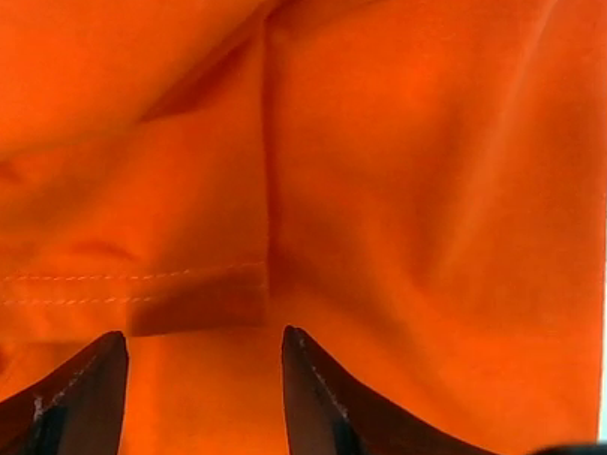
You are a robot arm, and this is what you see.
Where is the orange cloth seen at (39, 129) left-right relative to the gripper fingers, and how far? Give it in cm.
left: 3.0 cm
What advance is still needed to bring the fingertips level with the orange cloth? Give it in cm.
around 1.3 cm
